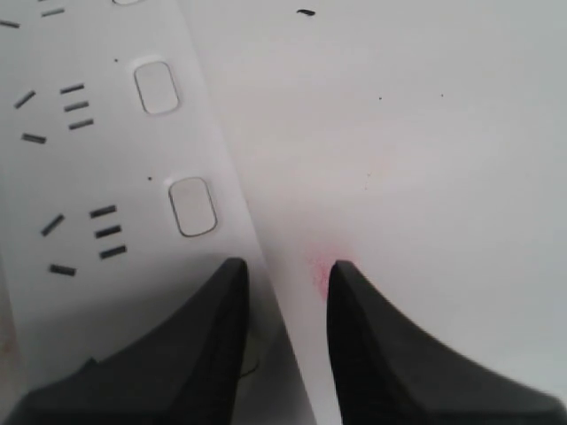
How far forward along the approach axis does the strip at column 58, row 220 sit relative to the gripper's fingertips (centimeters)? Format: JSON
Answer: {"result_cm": 0.9}
